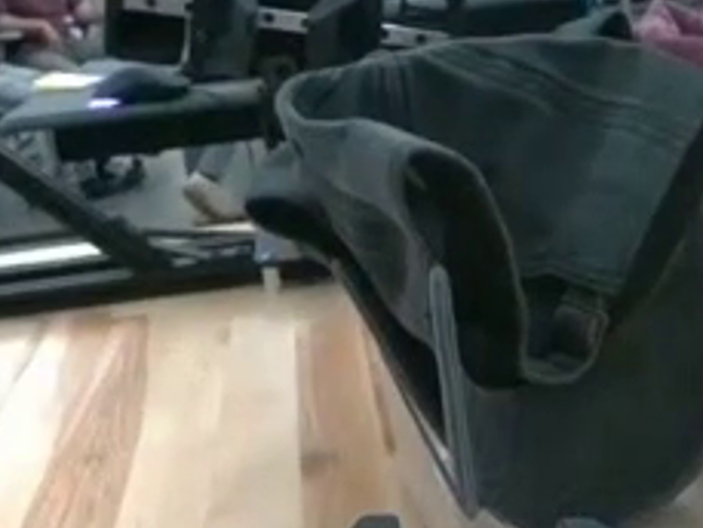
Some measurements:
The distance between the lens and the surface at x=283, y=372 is 59.6cm.
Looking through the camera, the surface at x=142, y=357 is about 64.8cm away.
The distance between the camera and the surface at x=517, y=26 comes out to 124.9cm.
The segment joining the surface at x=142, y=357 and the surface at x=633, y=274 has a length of 36.9cm.
